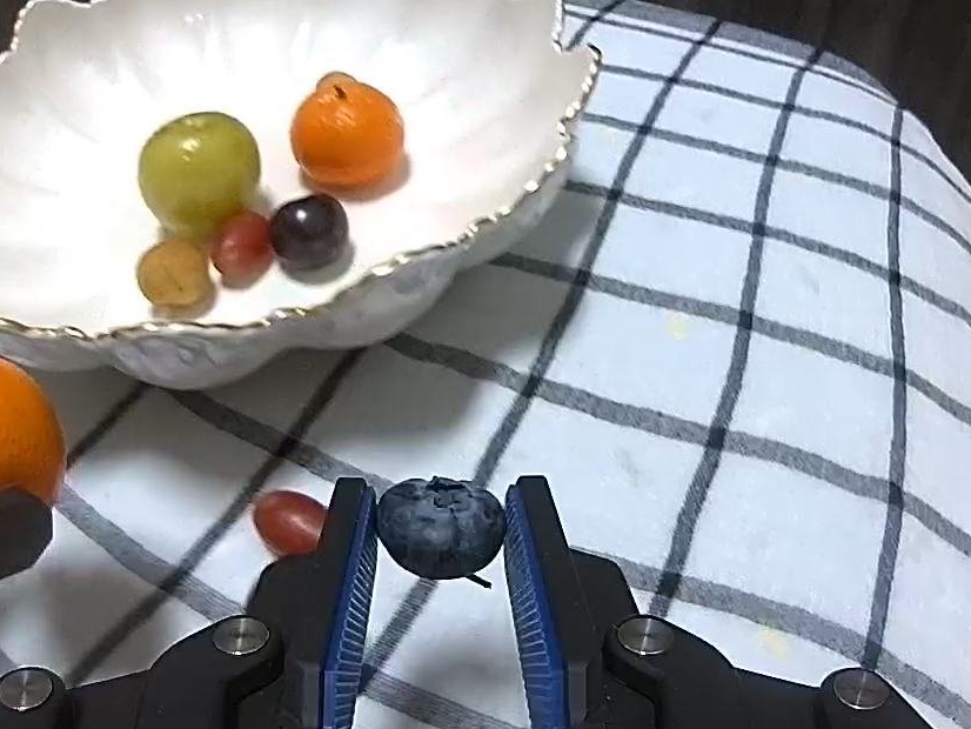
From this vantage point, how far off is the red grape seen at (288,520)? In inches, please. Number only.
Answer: 7.1
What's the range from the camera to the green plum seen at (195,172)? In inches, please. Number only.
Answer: 9.5
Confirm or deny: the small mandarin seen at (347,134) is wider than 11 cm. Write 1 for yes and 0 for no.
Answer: 0
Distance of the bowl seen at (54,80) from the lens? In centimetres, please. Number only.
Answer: 30.9
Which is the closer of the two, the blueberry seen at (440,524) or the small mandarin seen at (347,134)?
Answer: blueberry
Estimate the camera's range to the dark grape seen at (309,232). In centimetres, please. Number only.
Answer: 24.3
